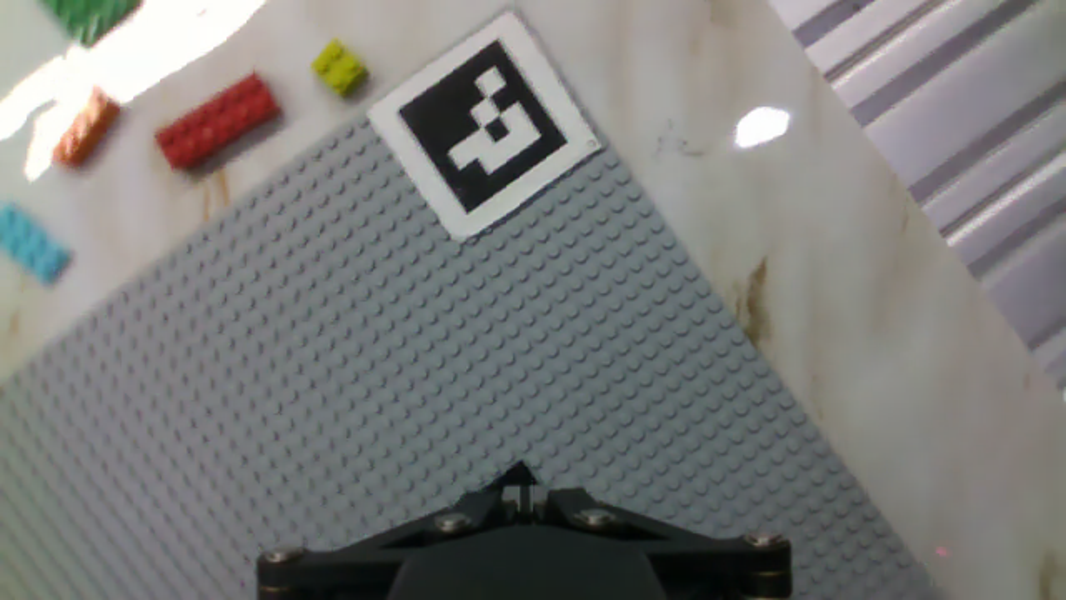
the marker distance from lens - 303 mm
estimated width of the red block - 19 mm
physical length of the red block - 51 mm
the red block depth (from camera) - 302 mm
